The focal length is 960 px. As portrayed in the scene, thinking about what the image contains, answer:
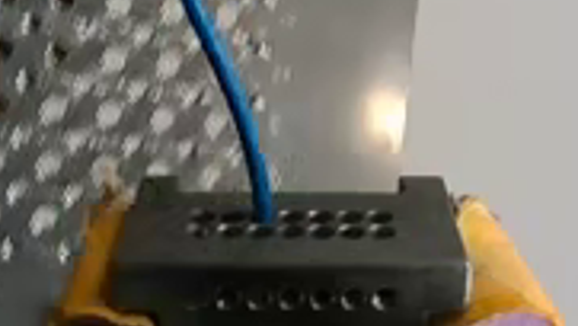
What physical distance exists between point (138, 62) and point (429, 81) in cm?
11.3

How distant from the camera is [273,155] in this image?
365 mm

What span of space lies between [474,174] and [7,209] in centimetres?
18.0

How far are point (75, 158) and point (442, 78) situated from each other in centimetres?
14.4

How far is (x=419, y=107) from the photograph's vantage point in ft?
1.232

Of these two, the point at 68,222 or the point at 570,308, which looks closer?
the point at 68,222

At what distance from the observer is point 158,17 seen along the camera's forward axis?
35.0 cm

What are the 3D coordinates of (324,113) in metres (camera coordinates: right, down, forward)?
(0.013, -0.019, 0.366)

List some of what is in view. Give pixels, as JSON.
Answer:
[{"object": "black connector", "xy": [298, 247]}]

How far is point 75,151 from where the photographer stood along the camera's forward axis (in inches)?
13.86

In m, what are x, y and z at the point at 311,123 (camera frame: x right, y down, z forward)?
(0.009, -0.015, 0.365)

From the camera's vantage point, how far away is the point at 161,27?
35.0cm

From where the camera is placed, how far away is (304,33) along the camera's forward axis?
0.360 m

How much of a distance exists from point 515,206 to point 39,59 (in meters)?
0.194

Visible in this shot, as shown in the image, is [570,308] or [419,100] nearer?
[419,100]

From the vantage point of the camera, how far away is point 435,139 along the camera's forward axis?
37.9 cm

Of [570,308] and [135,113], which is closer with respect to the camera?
[135,113]

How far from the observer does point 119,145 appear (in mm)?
354
